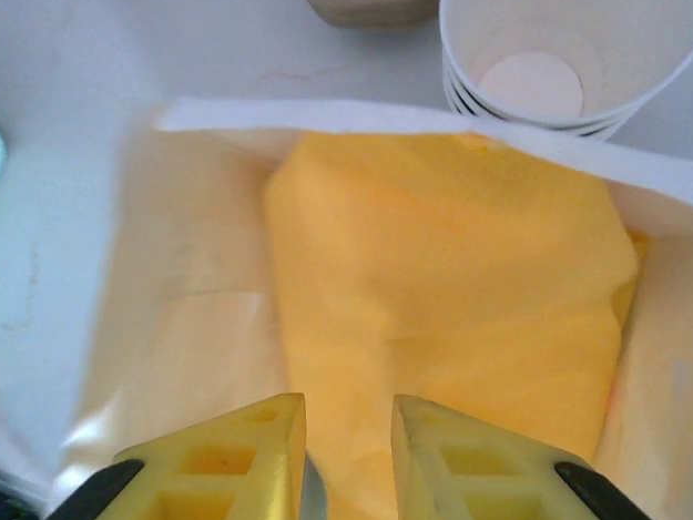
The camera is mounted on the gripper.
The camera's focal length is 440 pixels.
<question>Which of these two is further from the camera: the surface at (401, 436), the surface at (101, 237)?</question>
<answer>The surface at (101, 237).</answer>
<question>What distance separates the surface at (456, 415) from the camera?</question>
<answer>~0.080 m.</answer>
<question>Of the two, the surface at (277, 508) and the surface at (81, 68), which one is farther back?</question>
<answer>The surface at (81, 68).</answer>
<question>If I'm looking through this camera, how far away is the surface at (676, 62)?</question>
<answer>~0.143 m.</answer>
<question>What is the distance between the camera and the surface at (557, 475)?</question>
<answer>~0.061 m.</answer>
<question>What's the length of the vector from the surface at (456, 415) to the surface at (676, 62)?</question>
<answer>~0.143 m.</answer>
